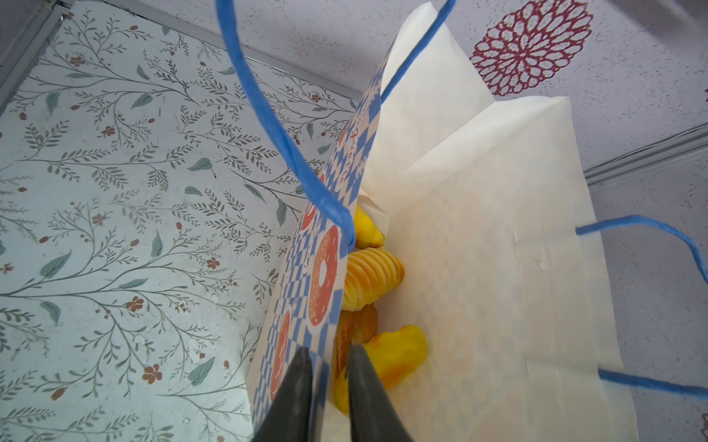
> From this vantage point, how far off is point (381, 31), in meters? Roughly is fine.
0.41
> Am I right that point (100, 392) is closer to the camera than point (166, 176), or not?
yes
> Which has the larger distance to the camera, point (513, 85) or point (103, 322)?
point (513, 85)
> camera to point (573, 195) distance pls
Use meters. Roughly is fine.
0.17
> How far is point (202, 401) from where the picture was taken, in meters? Roughly is fine.
0.29
> how far is point (166, 176) from point (381, 31) in real life
Use meters. Roughly is fine.
0.40
> Can you estimate how far point (103, 322) is from point (573, 195), in meters? Roughly is fine.
0.45
> Estimate the real-world distance between point (100, 392) and point (202, 401). Use meters. Roughly is fine.
0.10
